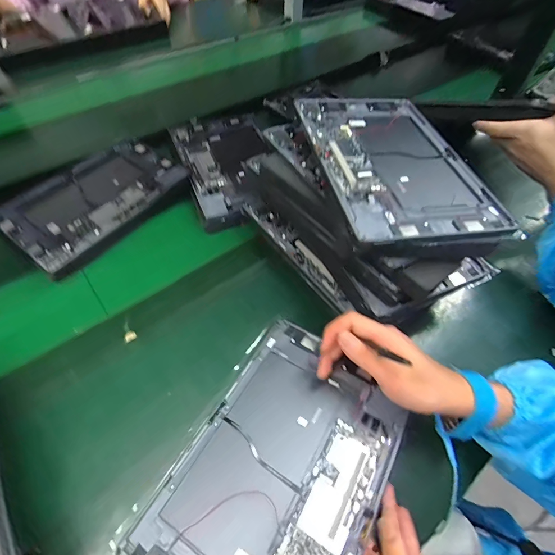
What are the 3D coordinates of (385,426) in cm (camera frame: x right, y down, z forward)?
(10.5, 14.5, 32.0)

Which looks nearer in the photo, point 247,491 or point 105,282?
point 247,491

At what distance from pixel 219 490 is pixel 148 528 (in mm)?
61

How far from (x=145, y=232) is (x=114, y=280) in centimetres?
8.1

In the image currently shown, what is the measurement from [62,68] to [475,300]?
42.88 inches

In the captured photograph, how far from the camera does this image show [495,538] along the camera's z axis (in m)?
0.389

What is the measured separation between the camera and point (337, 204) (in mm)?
318

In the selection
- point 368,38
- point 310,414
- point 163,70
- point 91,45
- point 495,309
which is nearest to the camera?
point 310,414

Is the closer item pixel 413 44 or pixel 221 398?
pixel 221 398

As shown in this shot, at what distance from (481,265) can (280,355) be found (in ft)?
0.844

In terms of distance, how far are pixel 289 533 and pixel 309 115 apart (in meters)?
0.439

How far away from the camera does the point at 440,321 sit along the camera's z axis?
424mm

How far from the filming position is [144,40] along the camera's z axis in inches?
34.78

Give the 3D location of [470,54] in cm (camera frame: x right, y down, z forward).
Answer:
(44.6, -51.5, 75.9)

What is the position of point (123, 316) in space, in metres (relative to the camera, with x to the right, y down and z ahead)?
(-0.197, 0.050, 0.418)

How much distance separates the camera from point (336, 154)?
14.39 inches

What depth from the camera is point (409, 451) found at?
356 millimetres

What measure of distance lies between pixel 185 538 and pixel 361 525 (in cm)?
14.4

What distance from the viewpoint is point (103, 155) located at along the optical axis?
55.7cm

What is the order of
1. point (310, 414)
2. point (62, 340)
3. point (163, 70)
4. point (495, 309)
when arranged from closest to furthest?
point (310, 414)
point (62, 340)
point (495, 309)
point (163, 70)

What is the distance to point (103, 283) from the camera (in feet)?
1.450

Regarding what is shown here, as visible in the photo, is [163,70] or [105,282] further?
[163,70]

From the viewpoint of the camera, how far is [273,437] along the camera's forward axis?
317mm
